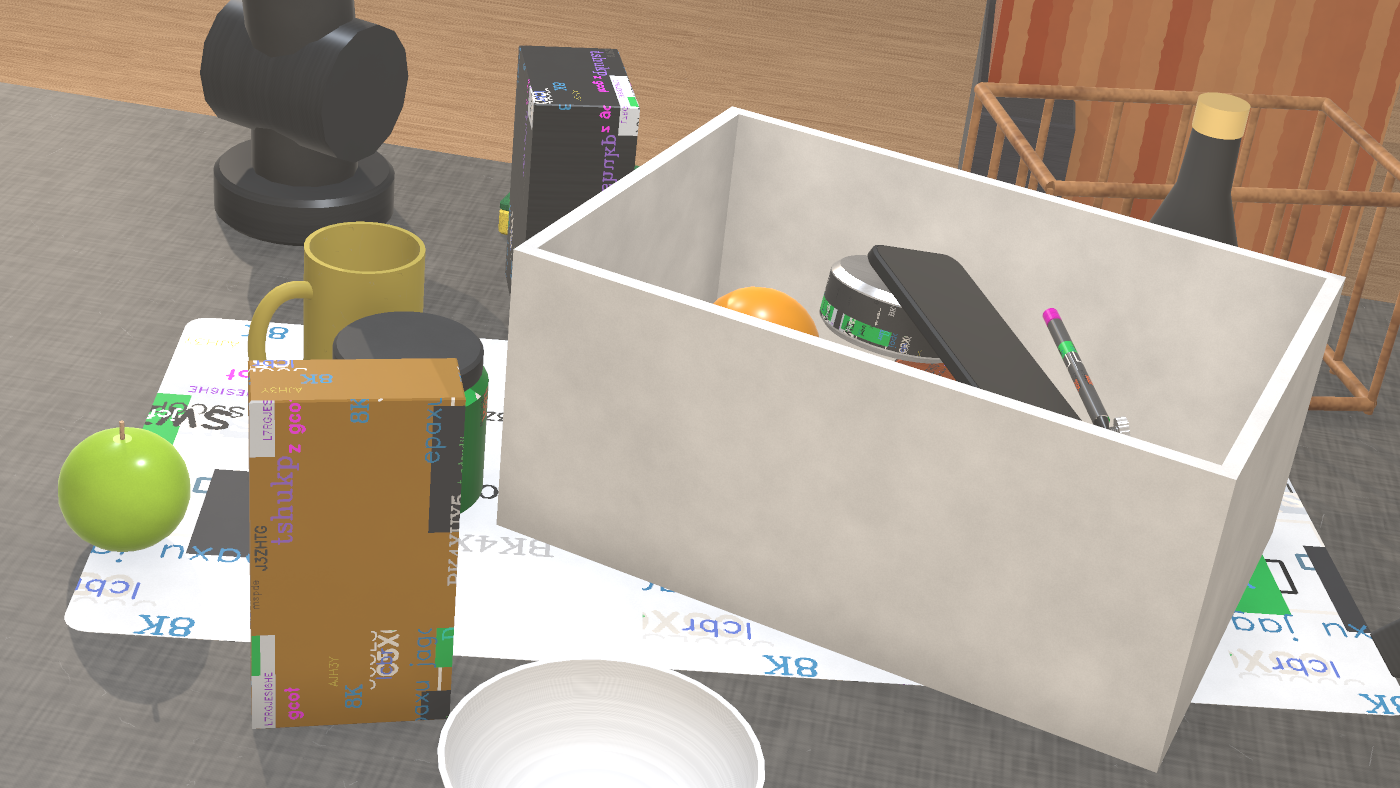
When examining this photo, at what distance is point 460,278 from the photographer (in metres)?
1.383

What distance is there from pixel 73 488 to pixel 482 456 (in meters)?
0.220

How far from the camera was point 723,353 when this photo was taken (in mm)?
1007

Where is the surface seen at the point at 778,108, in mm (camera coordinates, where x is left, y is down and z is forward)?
(-141, -511, 3610)

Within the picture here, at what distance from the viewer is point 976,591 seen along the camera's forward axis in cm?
99.6

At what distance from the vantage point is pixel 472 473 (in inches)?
43.86

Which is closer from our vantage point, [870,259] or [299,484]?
[299,484]

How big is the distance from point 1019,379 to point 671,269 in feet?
0.820

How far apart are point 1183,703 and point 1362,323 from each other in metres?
0.558

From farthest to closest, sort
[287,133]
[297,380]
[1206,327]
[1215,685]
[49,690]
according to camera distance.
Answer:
[287,133] > [1206,327] > [1215,685] > [49,690] > [297,380]

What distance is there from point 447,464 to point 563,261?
6.78 inches

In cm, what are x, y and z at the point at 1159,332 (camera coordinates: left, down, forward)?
(-26.7, -3.6, 117.0)

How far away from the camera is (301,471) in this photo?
2.905 feet

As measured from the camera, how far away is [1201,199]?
46.36 inches

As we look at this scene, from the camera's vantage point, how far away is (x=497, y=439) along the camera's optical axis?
1.202m

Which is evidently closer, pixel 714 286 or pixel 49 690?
pixel 49 690

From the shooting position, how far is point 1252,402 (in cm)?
116.2
